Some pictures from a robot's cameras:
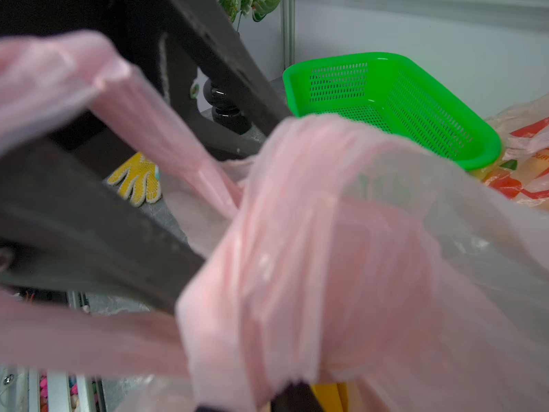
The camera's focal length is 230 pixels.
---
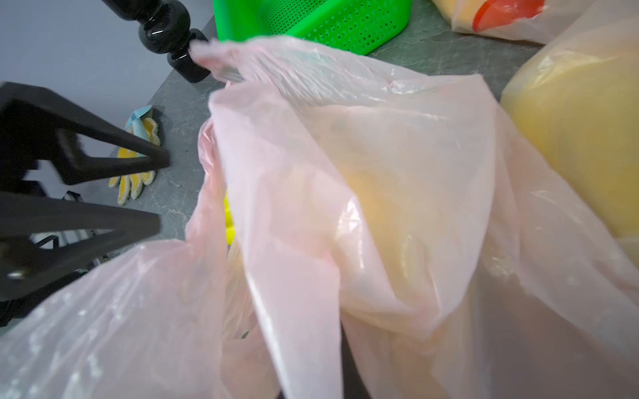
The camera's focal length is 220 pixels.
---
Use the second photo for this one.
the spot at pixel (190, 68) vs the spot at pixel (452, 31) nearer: the spot at pixel (452, 31)
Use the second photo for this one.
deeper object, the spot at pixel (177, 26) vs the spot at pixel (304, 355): the spot at pixel (177, 26)
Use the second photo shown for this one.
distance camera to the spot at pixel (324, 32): 250 mm
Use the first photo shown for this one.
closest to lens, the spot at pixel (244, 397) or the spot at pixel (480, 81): the spot at pixel (244, 397)
